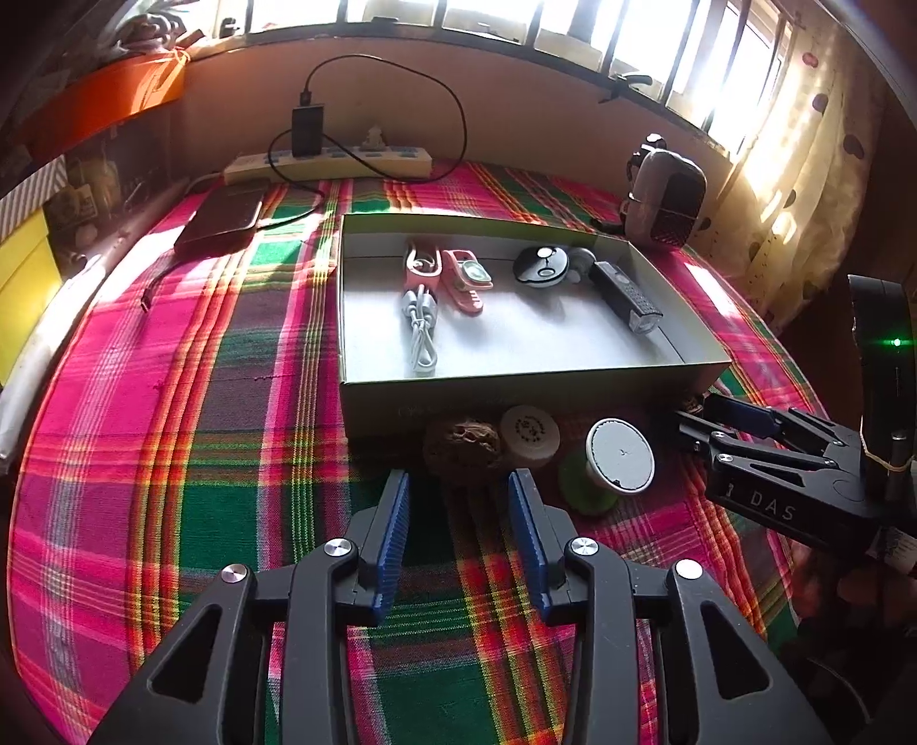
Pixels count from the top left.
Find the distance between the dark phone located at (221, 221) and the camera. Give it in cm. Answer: Roughly 22.5 cm.
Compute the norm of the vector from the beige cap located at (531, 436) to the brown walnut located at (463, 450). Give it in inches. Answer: Straight line: 1.3 in.
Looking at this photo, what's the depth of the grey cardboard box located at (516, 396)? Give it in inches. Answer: I'd say 5.8 in.
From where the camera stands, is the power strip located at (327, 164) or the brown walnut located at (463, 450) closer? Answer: The brown walnut is closest.
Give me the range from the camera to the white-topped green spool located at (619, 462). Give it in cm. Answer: It's about 12.5 cm away.
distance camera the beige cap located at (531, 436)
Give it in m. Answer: Somewhere near 0.140 m.
